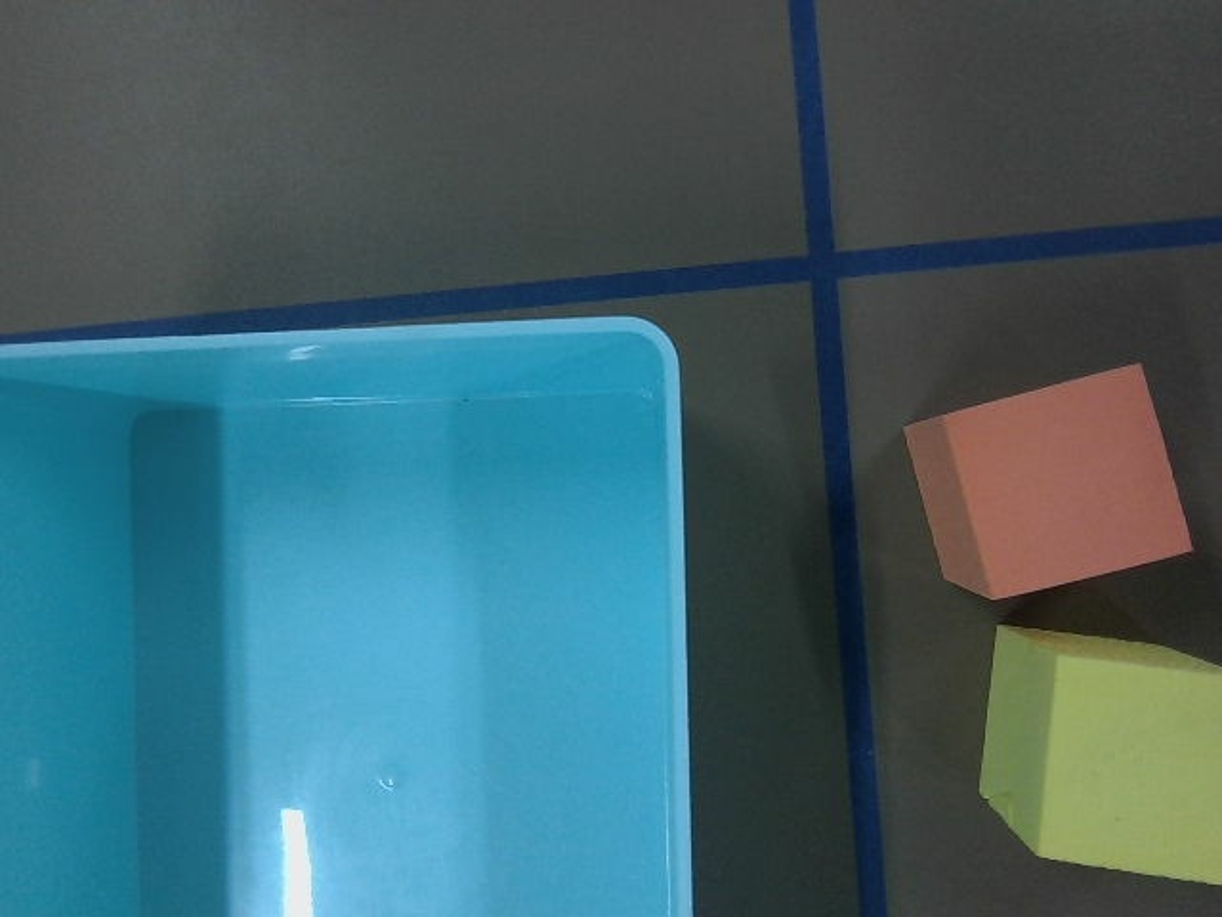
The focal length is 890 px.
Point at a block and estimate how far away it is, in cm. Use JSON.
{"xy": [1045, 486], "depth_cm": 28.1}
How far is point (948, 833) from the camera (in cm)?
33.9
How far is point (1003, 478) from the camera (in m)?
0.283
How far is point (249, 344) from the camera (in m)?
0.261
